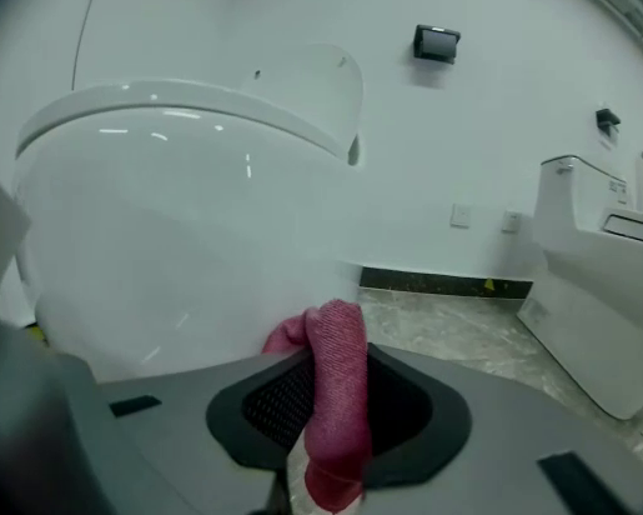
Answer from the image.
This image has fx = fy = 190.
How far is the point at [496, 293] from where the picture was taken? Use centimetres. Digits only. 64.3
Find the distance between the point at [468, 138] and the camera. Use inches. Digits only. 20.7
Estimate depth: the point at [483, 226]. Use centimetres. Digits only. 59.9
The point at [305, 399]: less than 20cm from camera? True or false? True.
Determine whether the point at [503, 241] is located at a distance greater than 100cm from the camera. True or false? False.
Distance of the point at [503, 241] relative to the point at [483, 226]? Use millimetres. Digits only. 125
